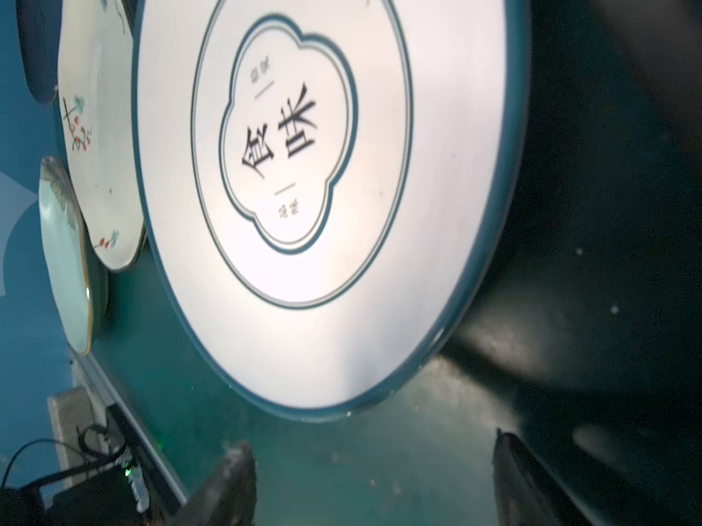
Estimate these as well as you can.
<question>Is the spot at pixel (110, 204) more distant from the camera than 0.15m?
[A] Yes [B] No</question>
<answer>A</answer>
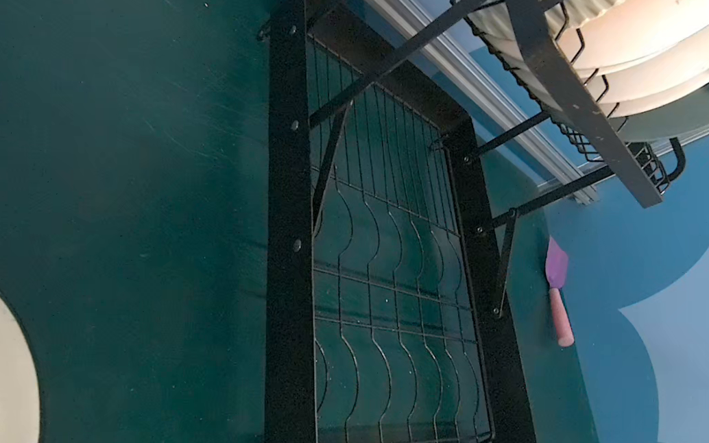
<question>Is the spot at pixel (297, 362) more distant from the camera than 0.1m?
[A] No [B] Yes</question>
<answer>B</answer>
